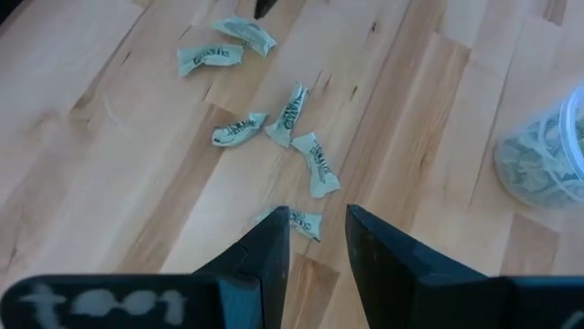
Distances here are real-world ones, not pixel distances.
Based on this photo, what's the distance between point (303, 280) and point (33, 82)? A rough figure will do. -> 28 centimeters
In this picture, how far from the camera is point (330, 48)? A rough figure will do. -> 29 centimeters
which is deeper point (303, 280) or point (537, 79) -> point (537, 79)
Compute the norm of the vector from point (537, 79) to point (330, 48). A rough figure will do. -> 22 centimeters
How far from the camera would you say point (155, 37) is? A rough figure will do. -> 27 centimeters
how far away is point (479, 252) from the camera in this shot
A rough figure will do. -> 26 centimeters
